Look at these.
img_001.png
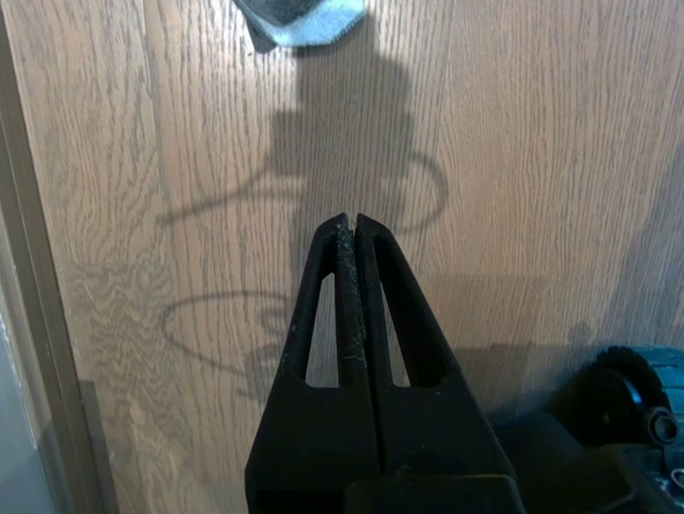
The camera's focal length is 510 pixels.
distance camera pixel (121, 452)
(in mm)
597
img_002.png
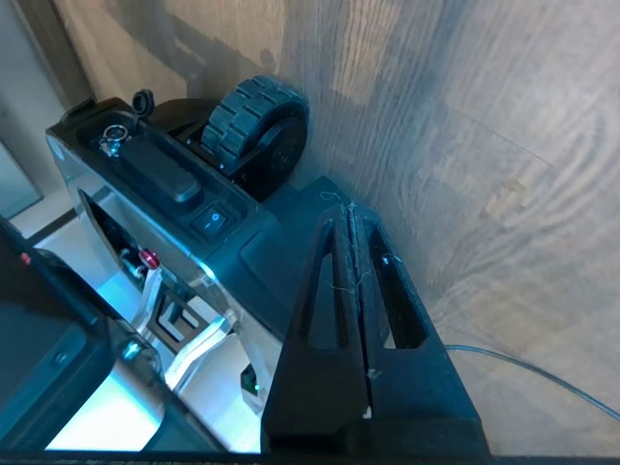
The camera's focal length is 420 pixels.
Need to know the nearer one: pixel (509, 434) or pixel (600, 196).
pixel (600, 196)
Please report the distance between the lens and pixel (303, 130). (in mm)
501
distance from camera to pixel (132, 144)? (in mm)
403
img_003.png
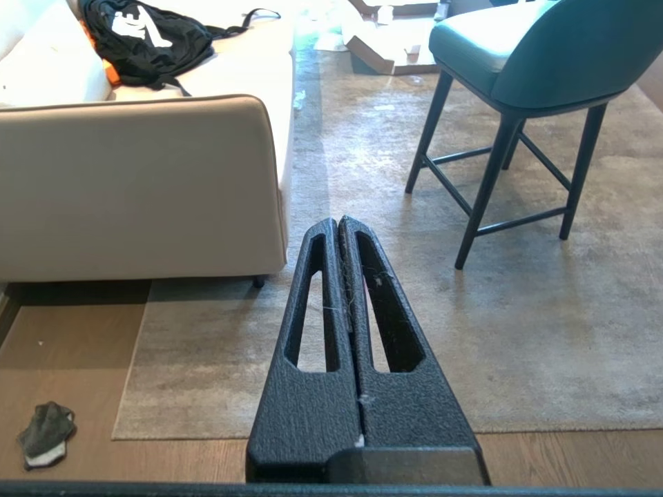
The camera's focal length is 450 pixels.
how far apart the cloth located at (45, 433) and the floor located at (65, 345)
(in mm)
267
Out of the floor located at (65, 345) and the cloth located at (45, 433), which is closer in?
cloth
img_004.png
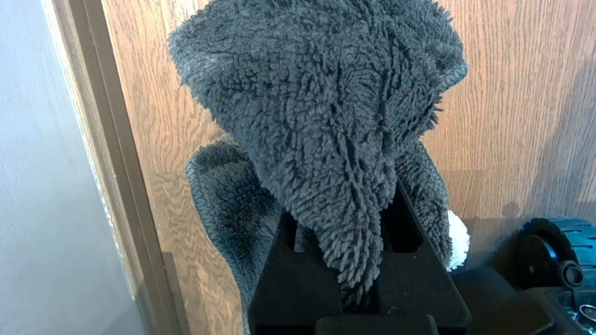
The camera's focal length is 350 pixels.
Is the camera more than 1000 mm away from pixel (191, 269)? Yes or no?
no
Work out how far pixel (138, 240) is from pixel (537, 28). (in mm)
600
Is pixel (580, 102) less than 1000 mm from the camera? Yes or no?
yes
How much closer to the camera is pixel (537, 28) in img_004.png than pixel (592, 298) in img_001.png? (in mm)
127
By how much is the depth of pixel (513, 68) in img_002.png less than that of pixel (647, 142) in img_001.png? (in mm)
159
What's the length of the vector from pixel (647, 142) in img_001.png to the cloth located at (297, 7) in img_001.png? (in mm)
338
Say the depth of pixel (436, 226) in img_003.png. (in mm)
1515
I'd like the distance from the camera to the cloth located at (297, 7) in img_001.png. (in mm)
381
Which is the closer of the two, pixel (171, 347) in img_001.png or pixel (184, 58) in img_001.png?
pixel (184, 58) in img_001.png
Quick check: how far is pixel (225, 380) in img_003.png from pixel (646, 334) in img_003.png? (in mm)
1155
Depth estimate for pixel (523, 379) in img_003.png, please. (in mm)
1175
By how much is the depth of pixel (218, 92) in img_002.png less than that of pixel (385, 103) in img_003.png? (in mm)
1363
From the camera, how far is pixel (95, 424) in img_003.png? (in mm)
1083
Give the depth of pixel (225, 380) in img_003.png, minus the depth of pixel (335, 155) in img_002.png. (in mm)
621
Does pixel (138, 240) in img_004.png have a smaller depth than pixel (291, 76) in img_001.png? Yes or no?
no
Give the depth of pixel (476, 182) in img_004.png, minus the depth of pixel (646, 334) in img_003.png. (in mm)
-764
